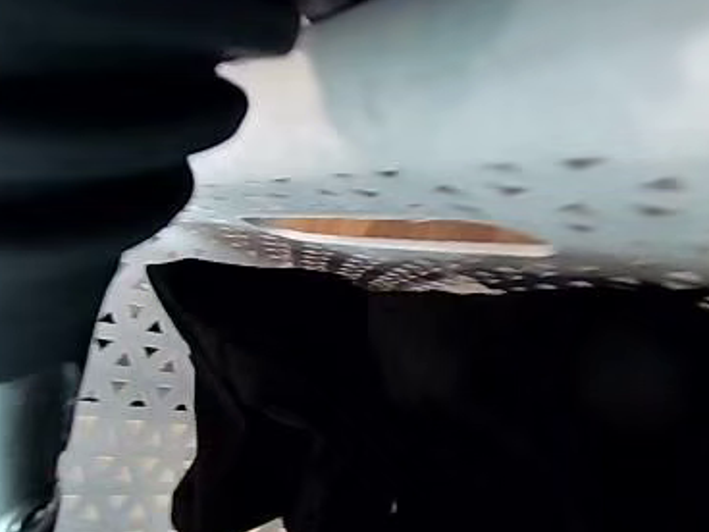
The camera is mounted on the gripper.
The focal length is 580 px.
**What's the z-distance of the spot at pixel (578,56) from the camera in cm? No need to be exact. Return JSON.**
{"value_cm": 6}

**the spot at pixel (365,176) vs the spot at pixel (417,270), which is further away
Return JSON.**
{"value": "spot at pixel (417,270)"}

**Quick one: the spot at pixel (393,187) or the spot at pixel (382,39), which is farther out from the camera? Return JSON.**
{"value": "spot at pixel (393,187)"}

